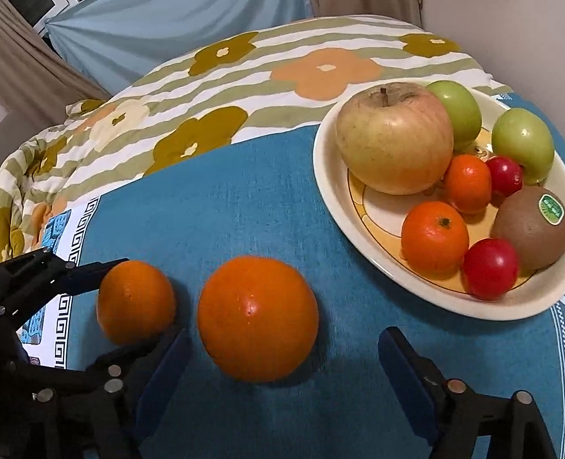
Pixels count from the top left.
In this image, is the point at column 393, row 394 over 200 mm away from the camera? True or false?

false

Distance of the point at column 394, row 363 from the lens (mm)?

86

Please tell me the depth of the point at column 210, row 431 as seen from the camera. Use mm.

119

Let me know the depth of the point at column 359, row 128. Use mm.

128

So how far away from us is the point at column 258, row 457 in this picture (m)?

0.107

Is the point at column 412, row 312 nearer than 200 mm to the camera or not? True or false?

true

